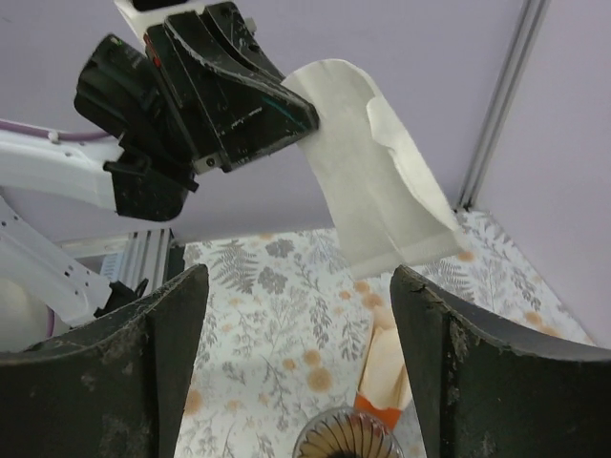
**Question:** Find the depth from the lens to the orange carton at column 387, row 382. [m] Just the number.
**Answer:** 0.477

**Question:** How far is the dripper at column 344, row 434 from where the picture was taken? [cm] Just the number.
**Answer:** 40.4

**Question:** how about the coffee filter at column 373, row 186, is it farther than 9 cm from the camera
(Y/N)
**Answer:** Y

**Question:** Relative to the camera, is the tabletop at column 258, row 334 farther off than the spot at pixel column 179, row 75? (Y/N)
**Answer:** Y

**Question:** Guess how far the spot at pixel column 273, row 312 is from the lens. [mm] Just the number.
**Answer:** 684

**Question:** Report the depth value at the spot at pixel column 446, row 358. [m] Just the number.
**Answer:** 0.094

